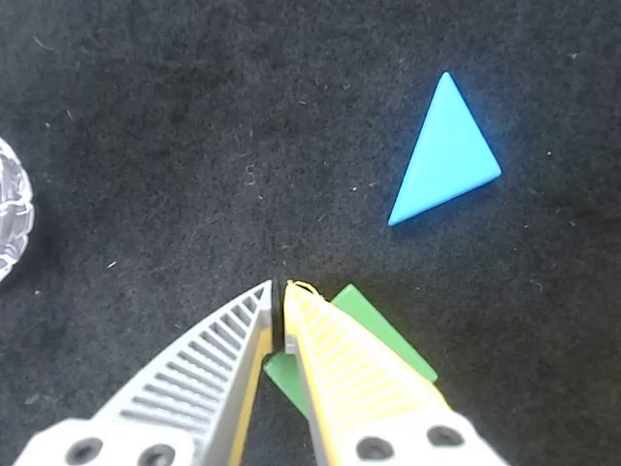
I'm wondering how far the surface at 47,143 is from the light blue triangle at 446,160. Use m. 0.124 m
the depth at the light blue triangle at 446,160 in m? 0.123 m
Is the camera more than 0.3 m away from the surface at 400,182? no
Give me the depth of the surface at 463,267. Use m. 0.129 m
Please tell me whether the surface at 404,281 or the surface at 222,364 is farther from the camera. the surface at 404,281
the depth at the surface at 101,49 in m? 0.143 m
